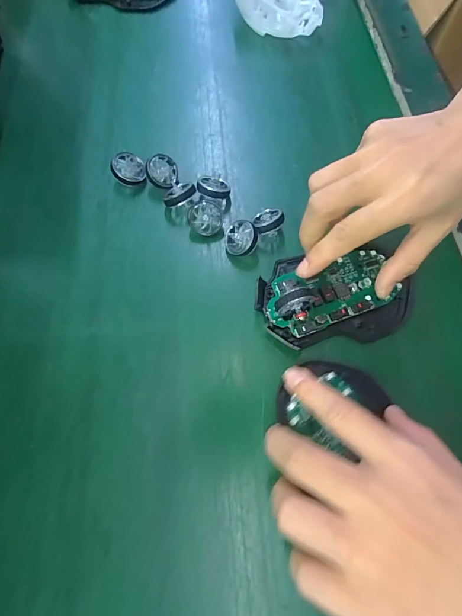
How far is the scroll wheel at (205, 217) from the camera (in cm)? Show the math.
Edge pixels: (205, 198), (205, 237)
Actual span ~ 3.0 cm
Apparent span = 237 - 198 = 39 px
Focal length ~ 350 px
Distance from the camera = focal length * actual span / apparent span = 350 * 3.0 / 39 = 26.9 cm
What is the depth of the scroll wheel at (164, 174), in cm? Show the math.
Edge pixels: (162, 153), (162, 189)
Actual span ~ 2.9 cm
Apparent span = 189 - 153 = 36 px
Distance from the camera = focal length * actual span / apparent span = 350 * 2.9 / 36 = 28.2 cm
